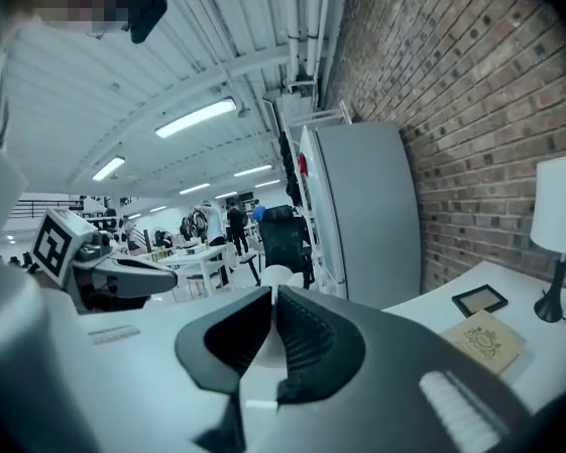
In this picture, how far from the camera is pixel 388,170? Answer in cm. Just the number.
67.4
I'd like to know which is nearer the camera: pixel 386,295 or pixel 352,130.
pixel 352,130
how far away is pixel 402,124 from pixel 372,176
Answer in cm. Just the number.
41.4
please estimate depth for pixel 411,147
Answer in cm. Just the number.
65.6
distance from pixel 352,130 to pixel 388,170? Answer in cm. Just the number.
27.9
